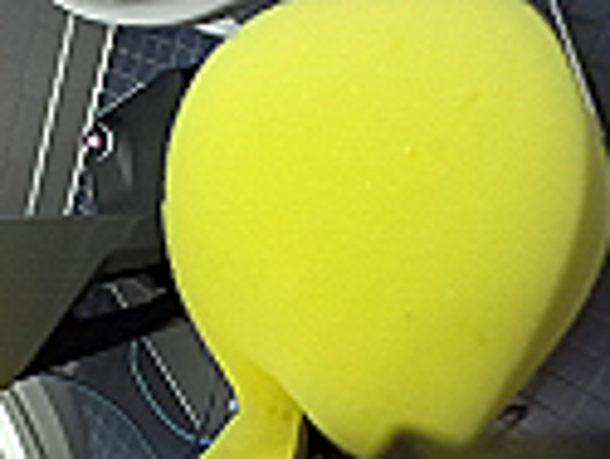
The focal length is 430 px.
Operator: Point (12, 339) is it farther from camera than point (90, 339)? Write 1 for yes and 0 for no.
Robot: 0
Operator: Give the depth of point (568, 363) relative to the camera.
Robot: 0.669 m
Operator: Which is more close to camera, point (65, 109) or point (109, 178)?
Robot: point (109, 178)
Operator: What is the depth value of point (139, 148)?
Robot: 0.614 m
